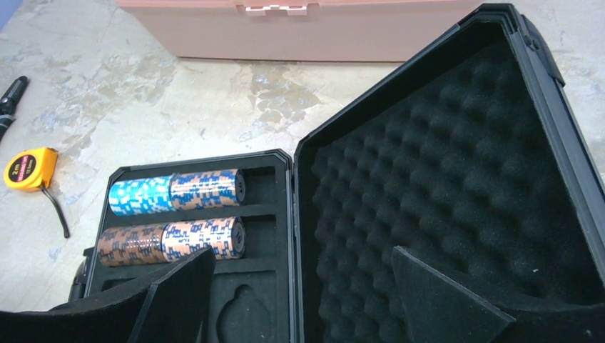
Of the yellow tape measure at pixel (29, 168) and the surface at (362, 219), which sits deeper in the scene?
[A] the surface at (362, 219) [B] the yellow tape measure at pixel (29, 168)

[B] the yellow tape measure at pixel (29, 168)

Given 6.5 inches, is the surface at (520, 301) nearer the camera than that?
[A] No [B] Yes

[B] Yes

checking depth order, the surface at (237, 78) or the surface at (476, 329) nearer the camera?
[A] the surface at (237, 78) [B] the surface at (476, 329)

[B] the surface at (476, 329)

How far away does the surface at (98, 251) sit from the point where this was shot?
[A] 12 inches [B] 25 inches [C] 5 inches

[A] 12 inches

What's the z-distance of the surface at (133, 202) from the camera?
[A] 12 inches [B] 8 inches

[A] 12 inches

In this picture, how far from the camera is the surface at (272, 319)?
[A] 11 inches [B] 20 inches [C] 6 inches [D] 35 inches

[A] 11 inches

